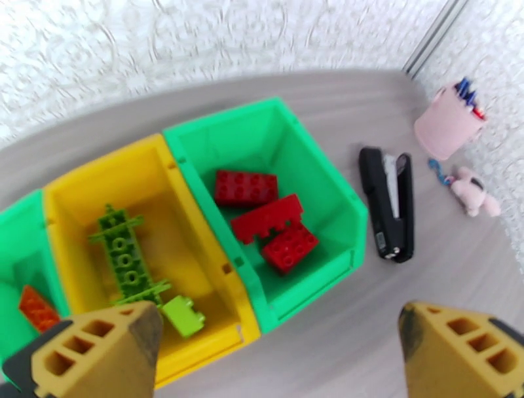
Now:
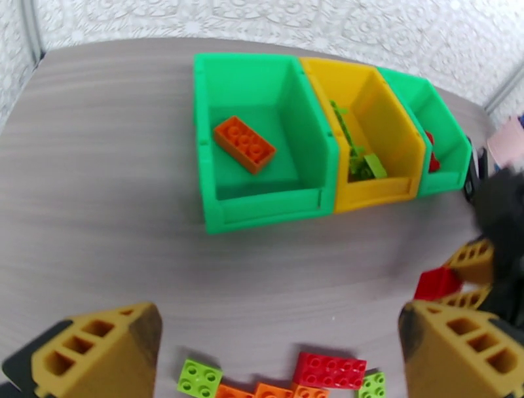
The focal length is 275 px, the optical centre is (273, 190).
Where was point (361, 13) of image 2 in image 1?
[171, 20]
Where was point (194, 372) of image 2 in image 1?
out of view
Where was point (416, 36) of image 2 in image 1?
[273, 14]
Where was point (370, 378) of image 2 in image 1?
out of view
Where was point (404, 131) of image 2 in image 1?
[210, 258]
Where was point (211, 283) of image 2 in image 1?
out of view
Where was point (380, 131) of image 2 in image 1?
[192, 240]
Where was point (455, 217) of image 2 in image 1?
[357, 297]
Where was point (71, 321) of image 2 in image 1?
on the gripper
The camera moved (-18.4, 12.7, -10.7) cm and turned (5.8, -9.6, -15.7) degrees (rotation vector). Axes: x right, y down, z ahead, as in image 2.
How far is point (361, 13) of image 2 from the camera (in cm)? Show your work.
Same point in image 1: (171, 20)
Lens distortion: too large to triangulate
Depth by eye ≈ 40.5 cm
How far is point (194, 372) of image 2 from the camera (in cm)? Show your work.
Same point in image 1: out of view, so can't triangulate
Depth by eye ≈ 17.5 cm
